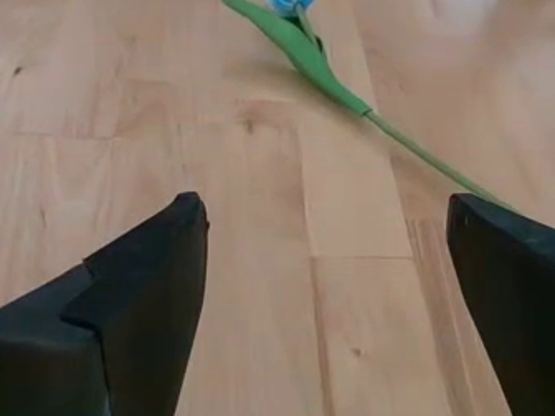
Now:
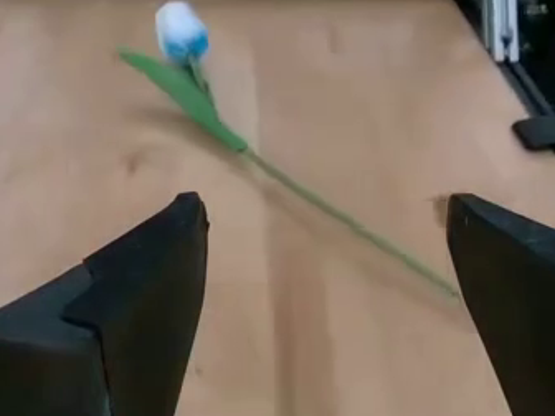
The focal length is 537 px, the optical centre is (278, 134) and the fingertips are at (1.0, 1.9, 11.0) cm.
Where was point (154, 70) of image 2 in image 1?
[265, 21]
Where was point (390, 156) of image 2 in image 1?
[513, 128]
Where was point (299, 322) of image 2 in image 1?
[450, 301]
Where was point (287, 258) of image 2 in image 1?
[426, 230]
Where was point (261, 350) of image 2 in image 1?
[417, 330]
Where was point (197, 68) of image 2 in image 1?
[305, 21]
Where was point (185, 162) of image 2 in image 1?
[304, 124]
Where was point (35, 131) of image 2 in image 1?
[139, 79]
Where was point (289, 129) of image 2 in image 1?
[405, 93]
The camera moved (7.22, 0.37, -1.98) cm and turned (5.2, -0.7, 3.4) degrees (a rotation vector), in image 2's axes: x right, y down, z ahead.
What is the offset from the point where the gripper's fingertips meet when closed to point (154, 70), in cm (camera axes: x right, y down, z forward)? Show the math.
Match in image 1: (265, 21)
Lens distortion: small
Corrected for the turn = (265, 21) rotated by (-5.2, 0.7, -3.4) degrees = (267, 72)
Parallax in x = 267 - 154 = 113 px
Pixels from centre = 267 - 278 = -11 px
Depth = (focal length * move right - pixels from centre * move ahead) / parallax = (537 * 7.22 - (-11) * (-1.98)) / 113 = (3877.14 - 21.78) / 113 = 3855.36 / 113 = 34.1 cm
Right of the camera = (x - centre x) * depth / focal length = (154 - 278) * 34.1 / 537 = -7.9 cm
Down from the camera = (y - centre y) * depth / focal length = (70 - 134) * 34.1 / 537 = -4.1 cm
Offset = (right, down, depth) - fingertips = (-7.9, -4.1, 34.1) - (1.0, 1.9, 11.0) = (-8.9, -6.0, 23.1) cm
Would the fingertips close on that exact spot? no
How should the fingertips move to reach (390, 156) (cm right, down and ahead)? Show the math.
Match in image 1: (513, 128)
Lens distortion: small
Corrected for the turn = (513, 128) rotated by (-5.2, 0.7, -3.4) degrees = (522, 163)
Parallax in x = 522 - 390 = 132 px
Pixels from centre = 522 - 278 = 244 px
Depth = (focal length * move right - pixels from centre * move ahead) / parallax = (537 * 7.22 - 244 * (-1.98)) / 132 = (3877.14 - (-483.12)) / 132 = 4360.26 / 132 = 33.0 cm
Right of the camera = (x - centre x) * depth / focal length = (390 - 278) * 33.0 / 537 = 6.9 cm
Down from the camera = (y - centre y) * depth / focal length = (156 - 134) * 33.0 / 537 = 1.4 cm
Offset = (right, down, depth) - fingertips = (6.9, 1.4, 33.0) - (1.0, 1.9, 11.0) = (5.9, -0.5, 22.0) cm
Would the fingertips close on that exact spot? no
